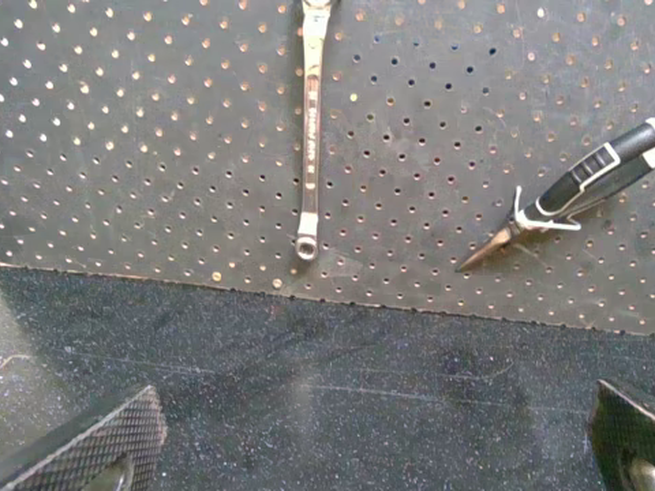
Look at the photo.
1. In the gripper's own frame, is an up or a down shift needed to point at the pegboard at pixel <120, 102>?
Up
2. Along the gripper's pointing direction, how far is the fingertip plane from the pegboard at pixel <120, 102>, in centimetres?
25.1 centimetres
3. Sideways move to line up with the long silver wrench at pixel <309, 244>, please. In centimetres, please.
Left by 6.0 centimetres
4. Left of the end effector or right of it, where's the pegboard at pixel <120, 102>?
Left
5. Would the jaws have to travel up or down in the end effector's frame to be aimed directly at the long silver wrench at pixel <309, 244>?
Down
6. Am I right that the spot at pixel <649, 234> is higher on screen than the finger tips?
Yes
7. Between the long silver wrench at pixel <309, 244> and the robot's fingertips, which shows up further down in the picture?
The robot's fingertips
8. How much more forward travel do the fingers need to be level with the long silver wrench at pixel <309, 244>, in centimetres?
24.1 centimetres
